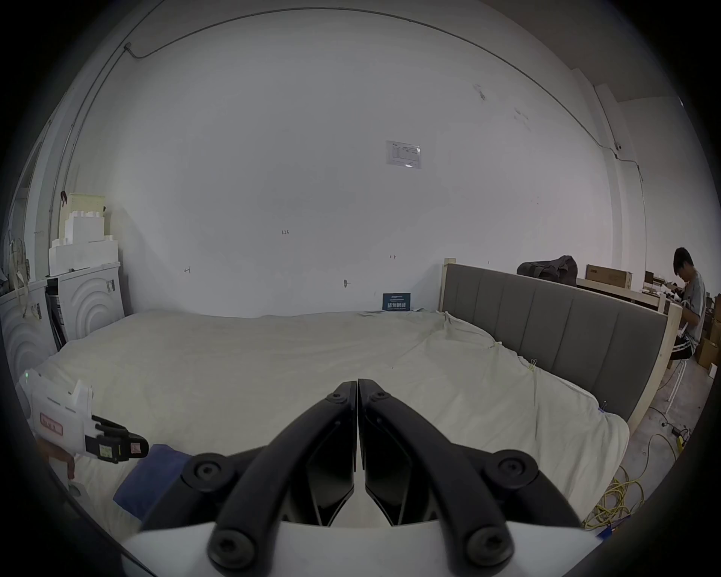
1. I need to know: is the surface at <437, 202> over 60cm from the camera? True or false?
true
2. Which is closer to where the photo was taken from, the surface at <353, 324> or the surface at <384, 289>? Use a full sentence.
Of the surface at <353, 324> and the surface at <384, 289>, nearest the camera position is the surface at <353, 324>.
3. Camera-to-surface at <293, 373> range? Use centimeters. Use a full sentence.
The camera is separated from the surface at <293, 373> by 57.9cm.
